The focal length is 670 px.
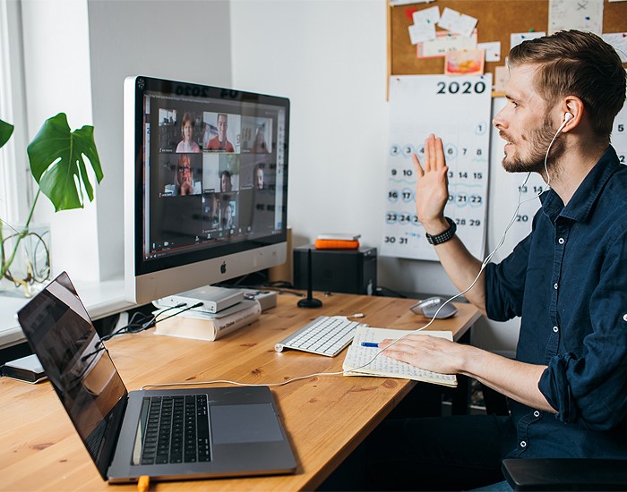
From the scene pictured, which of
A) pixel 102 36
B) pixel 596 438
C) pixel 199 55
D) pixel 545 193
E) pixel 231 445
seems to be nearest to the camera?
pixel 231 445

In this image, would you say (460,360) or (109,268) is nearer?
(460,360)

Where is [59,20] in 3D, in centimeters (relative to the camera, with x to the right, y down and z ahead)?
(-76, -68, 201)

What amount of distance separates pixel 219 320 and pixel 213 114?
20.1 inches

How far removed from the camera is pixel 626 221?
1240 millimetres

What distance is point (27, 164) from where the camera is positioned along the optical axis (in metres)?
2.13

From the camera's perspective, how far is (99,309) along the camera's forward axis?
1.80 m

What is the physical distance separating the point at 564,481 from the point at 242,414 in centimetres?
52

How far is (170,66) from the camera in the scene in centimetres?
235

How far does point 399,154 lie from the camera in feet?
7.82

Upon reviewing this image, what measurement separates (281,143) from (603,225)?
96 centimetres

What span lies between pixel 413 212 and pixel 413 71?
1.61 ft

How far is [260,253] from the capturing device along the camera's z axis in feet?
6.31

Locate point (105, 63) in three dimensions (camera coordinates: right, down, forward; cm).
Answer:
(-63, -56, 205)

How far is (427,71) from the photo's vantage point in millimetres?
2316

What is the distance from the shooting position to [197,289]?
6.07ft

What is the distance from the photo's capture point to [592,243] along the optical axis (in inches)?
51.9

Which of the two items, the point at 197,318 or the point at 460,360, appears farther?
the point at 197,318

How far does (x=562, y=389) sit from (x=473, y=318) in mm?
716

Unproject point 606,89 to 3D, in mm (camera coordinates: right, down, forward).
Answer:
(611, -326, 1403)

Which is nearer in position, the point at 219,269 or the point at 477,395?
the point at 219,269

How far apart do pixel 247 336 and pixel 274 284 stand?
70 cm

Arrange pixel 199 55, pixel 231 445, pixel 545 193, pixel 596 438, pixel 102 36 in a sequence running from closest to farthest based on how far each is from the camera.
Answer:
pixel 231 445
pixel 596 438
pixel 545 193
pixel 102 36
pixel 199 55
